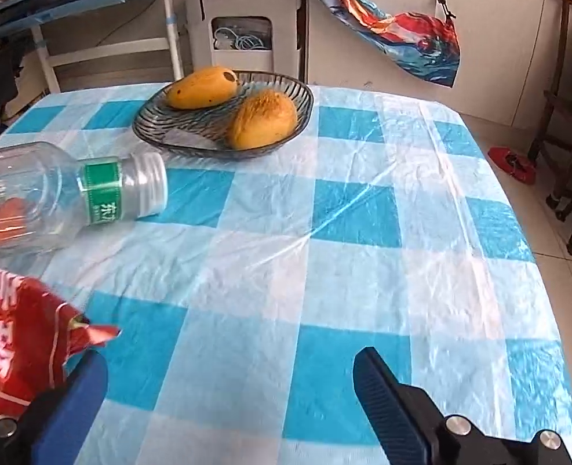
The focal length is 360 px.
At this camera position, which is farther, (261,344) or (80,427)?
(261,344)

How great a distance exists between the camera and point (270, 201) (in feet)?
0.74

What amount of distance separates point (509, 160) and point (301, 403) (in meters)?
1.26

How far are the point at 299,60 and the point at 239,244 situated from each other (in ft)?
3.49

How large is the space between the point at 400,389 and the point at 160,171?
170 mm

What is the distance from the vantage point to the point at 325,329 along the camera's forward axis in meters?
0.16

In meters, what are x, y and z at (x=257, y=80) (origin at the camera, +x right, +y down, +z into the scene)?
(-0.024, -0.149, 0.326)

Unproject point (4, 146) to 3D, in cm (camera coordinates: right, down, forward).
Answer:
(-28.7, -9.9, 27.8)

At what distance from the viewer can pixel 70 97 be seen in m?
0.34

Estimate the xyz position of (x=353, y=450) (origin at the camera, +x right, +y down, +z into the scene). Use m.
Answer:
(0.030, 0.086, 0.123)

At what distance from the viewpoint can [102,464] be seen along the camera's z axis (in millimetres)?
109

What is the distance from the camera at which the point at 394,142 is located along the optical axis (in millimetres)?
281

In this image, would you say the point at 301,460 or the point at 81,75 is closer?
the point at 301,460

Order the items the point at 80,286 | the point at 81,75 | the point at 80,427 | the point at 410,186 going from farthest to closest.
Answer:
the point at 81,75, the point at 410,186, the point at 80,286, the point at 80,427

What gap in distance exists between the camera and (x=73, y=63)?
1257 millimetres

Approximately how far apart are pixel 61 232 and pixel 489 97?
1.32m

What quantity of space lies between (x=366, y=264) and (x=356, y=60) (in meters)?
1.04

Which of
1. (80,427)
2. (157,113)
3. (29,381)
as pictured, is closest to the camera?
(80,427)

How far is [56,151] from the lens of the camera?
161 mm

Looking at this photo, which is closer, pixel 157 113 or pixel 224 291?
pixel 224 291

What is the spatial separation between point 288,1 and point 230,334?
107.0cm

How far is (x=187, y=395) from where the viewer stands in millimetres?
137

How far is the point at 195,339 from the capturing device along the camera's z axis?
157 millimetres
